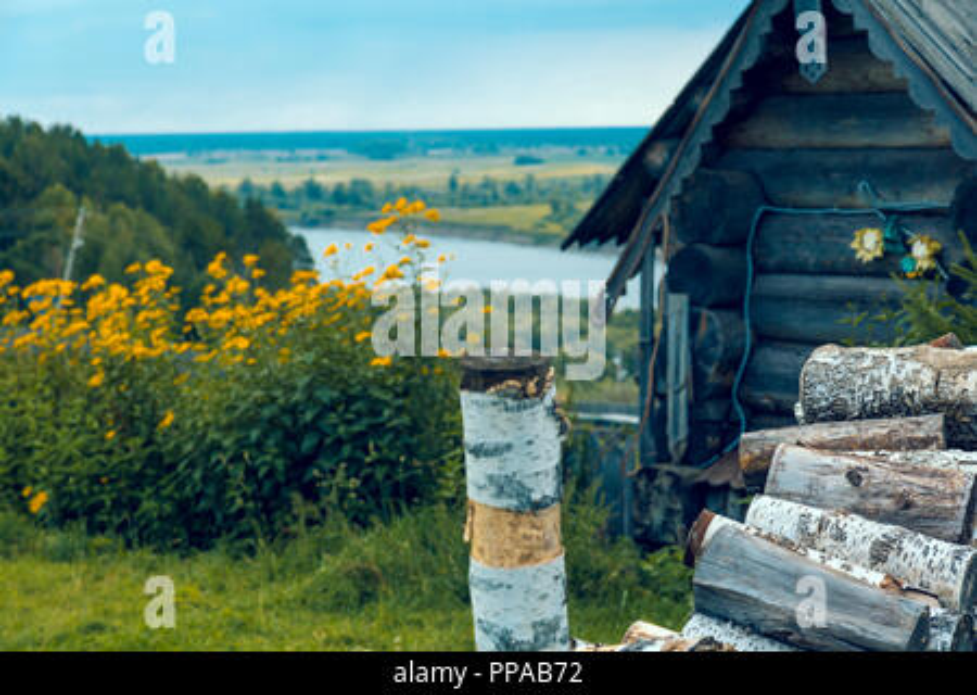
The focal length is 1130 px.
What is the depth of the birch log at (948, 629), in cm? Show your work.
Edge pixels: (929, 629), (976, 629)
Real size ≈ 14.6 cm
Size in the image = 976 − 929 = 47 px
Depth = focal length × real size / size in the image = 1130 × 14.6 / 47 = 351.0 cm
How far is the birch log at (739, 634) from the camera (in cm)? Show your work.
Edge pixels: (687, 620), (798, 650)
Real size ≈ 37.4 cm
Size in the image = √((798 − 687)² + (650 − 620)²) = 115 px
Depth = focal length × real size / size in the image = 1130 × 37.4 / 115 = 367.5 cm
